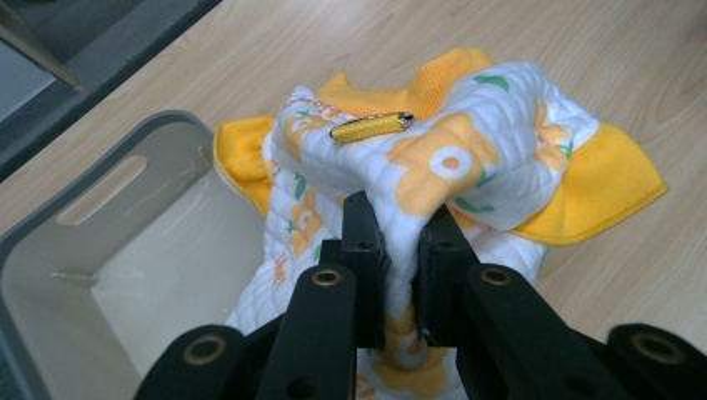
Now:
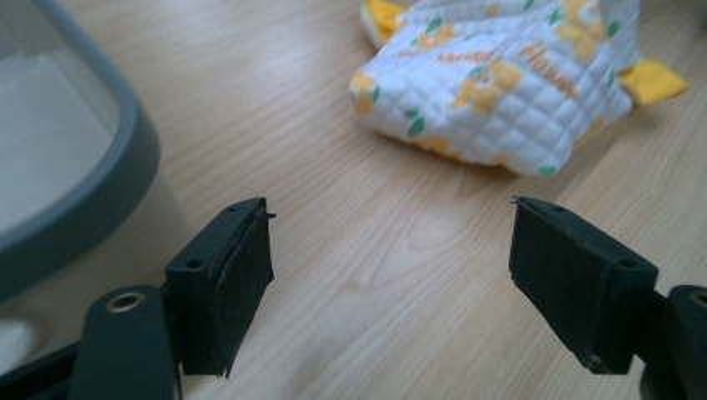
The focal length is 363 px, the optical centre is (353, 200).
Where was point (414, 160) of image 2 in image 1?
hidden
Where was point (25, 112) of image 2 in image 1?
[238, 226]
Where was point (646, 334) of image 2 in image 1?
on the gripper
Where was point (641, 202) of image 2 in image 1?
[674, 279]
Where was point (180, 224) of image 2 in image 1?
hidden
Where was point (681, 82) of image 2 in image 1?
out of view
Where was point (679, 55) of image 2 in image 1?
out of view
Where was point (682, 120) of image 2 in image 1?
out of view
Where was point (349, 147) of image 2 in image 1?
hidden
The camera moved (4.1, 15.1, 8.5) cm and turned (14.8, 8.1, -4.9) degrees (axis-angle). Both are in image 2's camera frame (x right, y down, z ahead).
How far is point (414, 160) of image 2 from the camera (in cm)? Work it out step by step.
Match in image 1: hidden, so can't triangulate
Estimated depth ≈ 20.6 cm
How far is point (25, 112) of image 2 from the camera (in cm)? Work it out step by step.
Match in image 1: (238, 226)
Lens distortion: small
Corrected for the turn = (238, 226) rotated by (-14.8, -8.1, 4.9) degrees = (164, 315)
Disparity in y = 315 - 112 = 203 px
Pixels from centre = 315 - 200 = 115 px
Depth = (focal length * move down - pixels from centre * move ahead) / disparity = (363 * 15.1 - 115 * 8.5) / 203 = (5481.3 - 977.5) / 203 = 4503.8 / 203 = 22.2 cm
